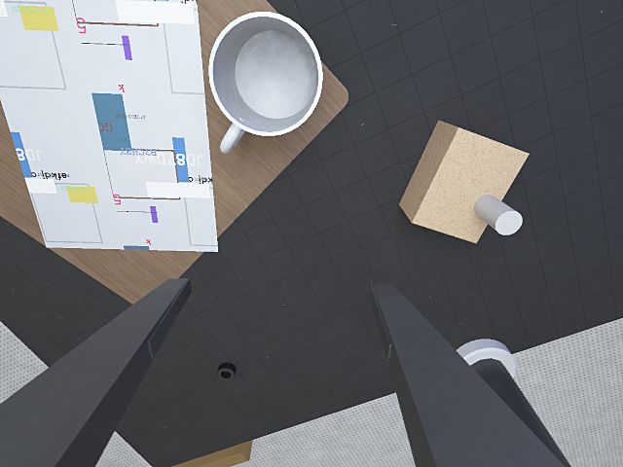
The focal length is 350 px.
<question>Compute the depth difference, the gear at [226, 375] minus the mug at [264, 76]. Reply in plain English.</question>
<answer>Taking the mug at [264, 76] as the reference, the gear at [226, 375] is farther away by 17 centimeters.</answer>
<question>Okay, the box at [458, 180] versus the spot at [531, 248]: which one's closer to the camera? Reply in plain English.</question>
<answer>The box at [458, 180] and the spot at [531, 248] differ in depth, and the closer of them is the box at [458, 180].</answer>
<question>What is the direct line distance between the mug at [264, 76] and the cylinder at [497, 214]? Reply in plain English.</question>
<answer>The mug at [264, 76] and the cylinder at [497, 214] sit about 26 centimeters from each other.</answer>
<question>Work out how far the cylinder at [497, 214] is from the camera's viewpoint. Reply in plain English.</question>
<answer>From the look of it, the cylinder at [497, 214] is 32 centimeters from the camera.</answer>
